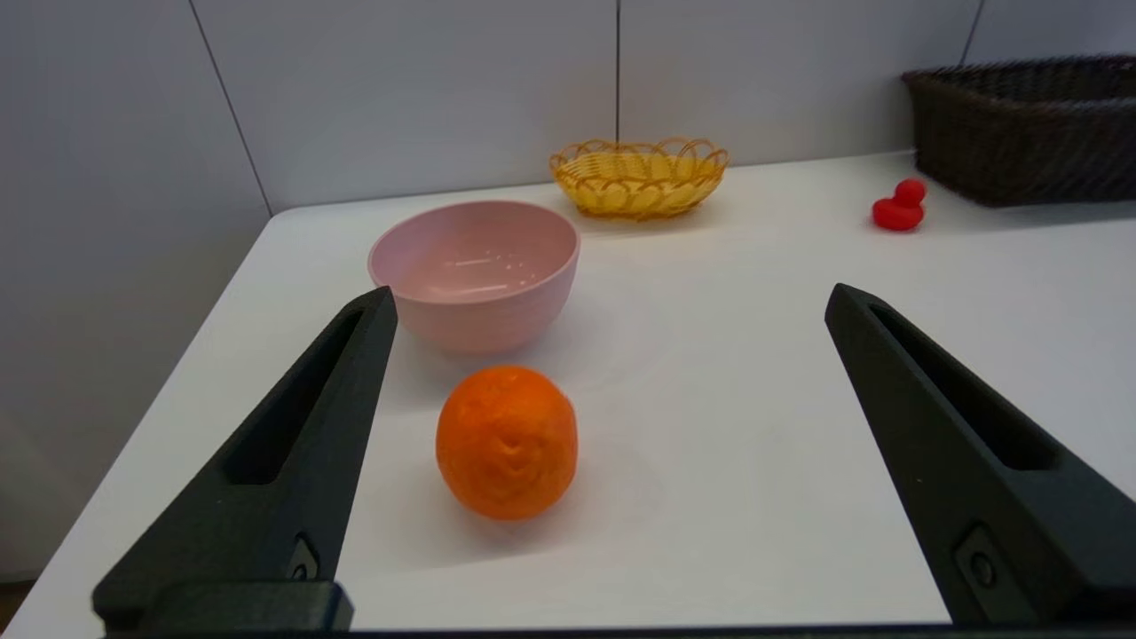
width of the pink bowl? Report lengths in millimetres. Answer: It measures about 143 millimetres.
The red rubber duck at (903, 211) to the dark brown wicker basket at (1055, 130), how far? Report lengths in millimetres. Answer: Somewhere around 138 millimetres.
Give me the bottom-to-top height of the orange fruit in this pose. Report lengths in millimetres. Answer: I'd say 73 millimetres.
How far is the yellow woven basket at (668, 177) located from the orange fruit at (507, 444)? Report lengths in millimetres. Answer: Looks like 438 millimetres.
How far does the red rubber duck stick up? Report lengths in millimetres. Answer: It stands 39 millimetres high.
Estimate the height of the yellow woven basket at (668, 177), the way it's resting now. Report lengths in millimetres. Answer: It's 54 millimetres tall.
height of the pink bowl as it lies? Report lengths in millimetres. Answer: Its top is 75 millimetres up.
